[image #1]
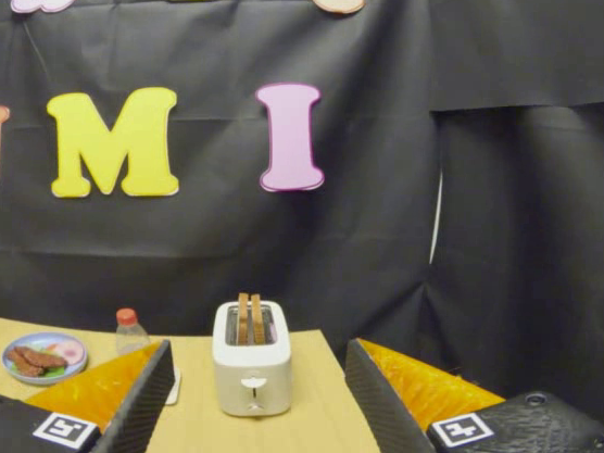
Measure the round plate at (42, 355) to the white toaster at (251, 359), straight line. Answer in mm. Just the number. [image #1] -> 491
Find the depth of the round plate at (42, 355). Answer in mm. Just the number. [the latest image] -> 550
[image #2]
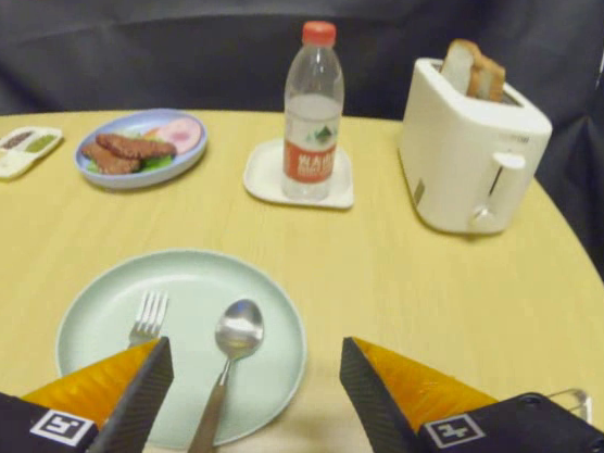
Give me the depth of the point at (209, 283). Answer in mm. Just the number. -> 321
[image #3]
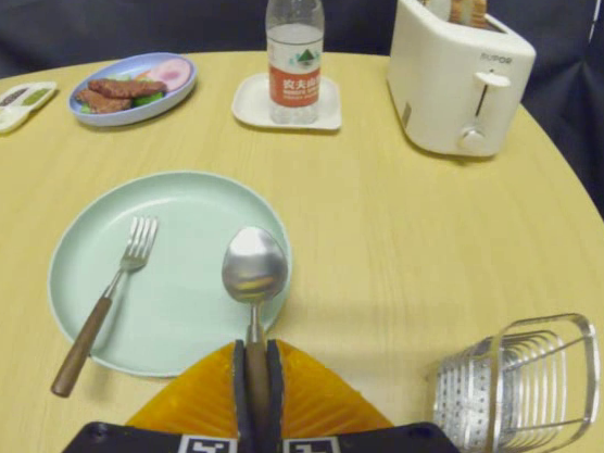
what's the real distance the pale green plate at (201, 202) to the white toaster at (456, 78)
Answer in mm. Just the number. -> 294
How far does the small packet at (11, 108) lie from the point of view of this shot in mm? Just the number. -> 427
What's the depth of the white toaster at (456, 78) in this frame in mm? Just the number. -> 297
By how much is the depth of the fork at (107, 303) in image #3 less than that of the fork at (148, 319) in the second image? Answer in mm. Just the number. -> 55
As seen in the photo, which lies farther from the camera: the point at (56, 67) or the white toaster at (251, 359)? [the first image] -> point at (56, 67)
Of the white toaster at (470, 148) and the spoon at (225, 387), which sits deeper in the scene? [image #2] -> white toaster
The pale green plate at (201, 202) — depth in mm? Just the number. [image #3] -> 326
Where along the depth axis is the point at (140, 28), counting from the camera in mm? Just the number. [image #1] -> 722
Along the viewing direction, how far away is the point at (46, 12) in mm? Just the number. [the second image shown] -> 486
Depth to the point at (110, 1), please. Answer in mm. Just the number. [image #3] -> 519
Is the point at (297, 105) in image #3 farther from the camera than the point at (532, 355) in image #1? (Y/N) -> N.
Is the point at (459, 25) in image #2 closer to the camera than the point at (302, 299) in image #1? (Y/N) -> Y.
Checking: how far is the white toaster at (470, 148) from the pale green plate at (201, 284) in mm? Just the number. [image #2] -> 302
